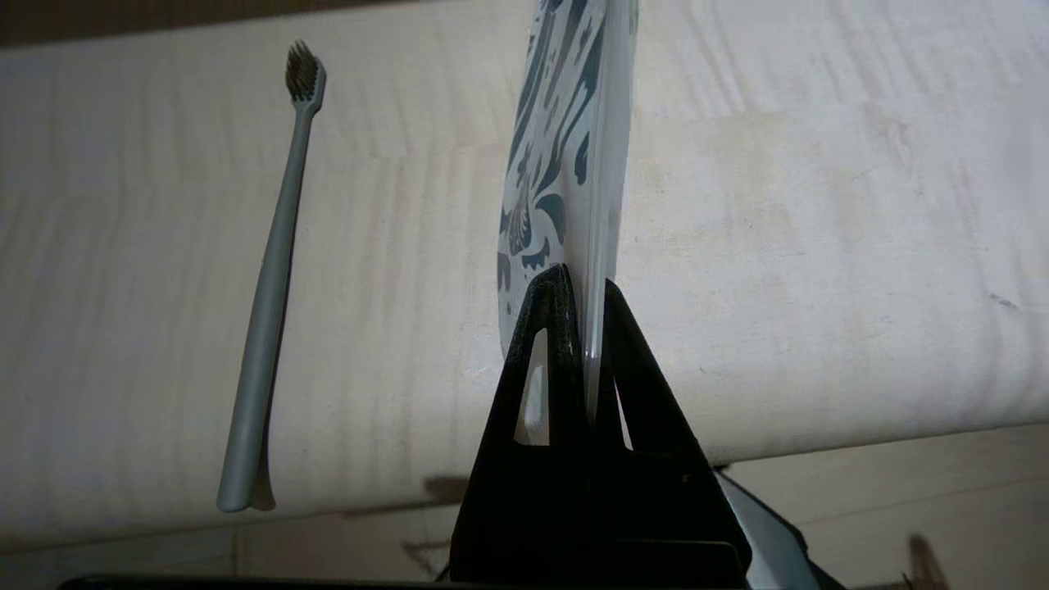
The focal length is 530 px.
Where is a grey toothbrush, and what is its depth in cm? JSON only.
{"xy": [269, 303], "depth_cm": 19.3}
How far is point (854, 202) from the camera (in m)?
0.204
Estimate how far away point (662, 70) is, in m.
0.222
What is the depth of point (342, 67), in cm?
22.5
